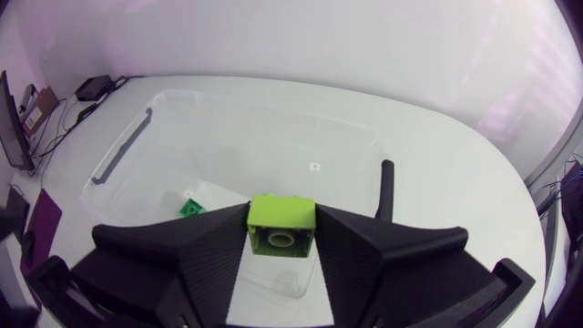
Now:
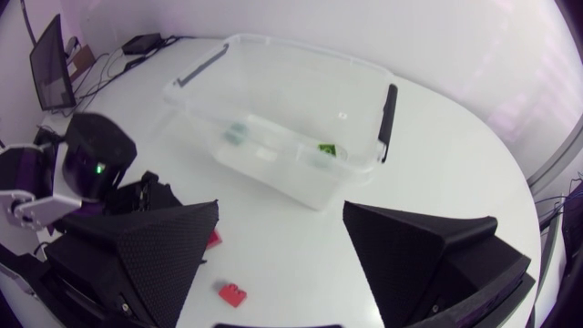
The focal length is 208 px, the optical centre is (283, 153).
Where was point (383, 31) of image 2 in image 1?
[353, 45]
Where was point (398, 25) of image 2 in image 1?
[371, 36]
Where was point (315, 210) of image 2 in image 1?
[296, 297]
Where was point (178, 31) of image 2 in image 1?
[127, 71]
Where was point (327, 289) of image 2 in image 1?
out of view
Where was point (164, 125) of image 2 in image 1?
[114, 199]
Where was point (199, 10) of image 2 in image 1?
[144, 45]
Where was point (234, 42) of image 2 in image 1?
[158, 104]
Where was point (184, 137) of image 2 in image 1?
[134, 215]
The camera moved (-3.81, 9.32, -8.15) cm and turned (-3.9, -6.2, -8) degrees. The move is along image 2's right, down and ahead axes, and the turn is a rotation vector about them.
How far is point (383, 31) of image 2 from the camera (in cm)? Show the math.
In image 1: (353, 45)
Lens distortion: too large to triangulate
Depth ≈ 47.8 cm
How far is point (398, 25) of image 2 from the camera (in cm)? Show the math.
In image 1: (371, 36)
Lens distortion: too large to triangulate
Depth ≈ 44.1 cm
